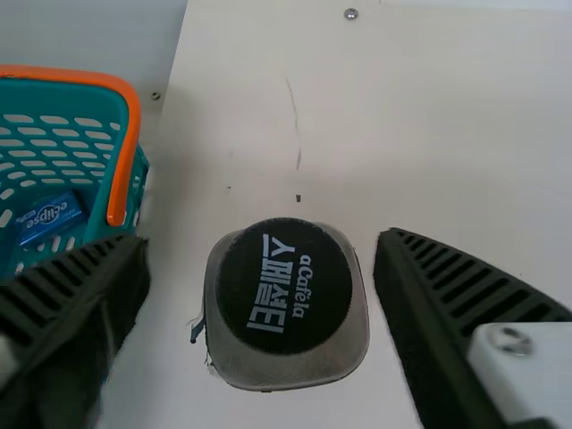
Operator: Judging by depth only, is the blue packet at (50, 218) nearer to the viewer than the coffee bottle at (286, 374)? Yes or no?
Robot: No
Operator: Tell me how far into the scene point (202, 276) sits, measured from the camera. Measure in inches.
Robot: Its depth is about 10.4 in.
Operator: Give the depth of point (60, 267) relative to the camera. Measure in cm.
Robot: Its depth is about 9.3 cm.
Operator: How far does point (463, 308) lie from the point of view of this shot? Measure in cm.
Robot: Somewhere near 7.9 cm.
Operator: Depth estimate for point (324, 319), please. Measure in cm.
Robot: It's roughly 9.1 cm from the lens.
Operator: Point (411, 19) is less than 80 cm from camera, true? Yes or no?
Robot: Yes
